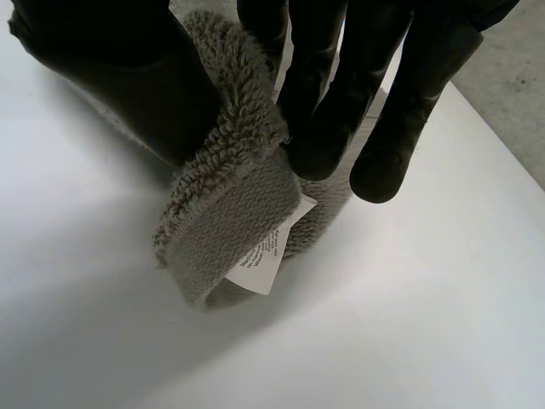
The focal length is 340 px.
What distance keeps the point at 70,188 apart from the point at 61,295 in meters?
0.048

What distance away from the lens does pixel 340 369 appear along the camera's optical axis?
168 millimetres

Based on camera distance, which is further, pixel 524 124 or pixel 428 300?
pixel 524 124

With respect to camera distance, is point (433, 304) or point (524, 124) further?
point (524, 124)

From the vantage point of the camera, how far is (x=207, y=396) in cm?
13.1

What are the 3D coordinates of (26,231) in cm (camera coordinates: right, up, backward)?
(-9.5, -1.2, -13.1)

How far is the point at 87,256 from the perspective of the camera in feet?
0.448

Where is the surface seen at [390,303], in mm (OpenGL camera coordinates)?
(77, -65, -214)

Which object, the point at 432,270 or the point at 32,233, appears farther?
the point at 432,270

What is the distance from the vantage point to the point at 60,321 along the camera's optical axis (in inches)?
4.77

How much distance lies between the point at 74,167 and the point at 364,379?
0.582ft

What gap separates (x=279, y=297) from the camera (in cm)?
17.3

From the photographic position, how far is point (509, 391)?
22.9cm

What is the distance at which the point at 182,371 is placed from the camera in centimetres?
13.2

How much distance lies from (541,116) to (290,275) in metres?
0.582

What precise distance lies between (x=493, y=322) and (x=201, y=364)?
9.53 inches

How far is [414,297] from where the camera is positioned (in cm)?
22.9

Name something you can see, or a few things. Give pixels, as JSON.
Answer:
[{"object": "white label", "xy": [271, 252]}]
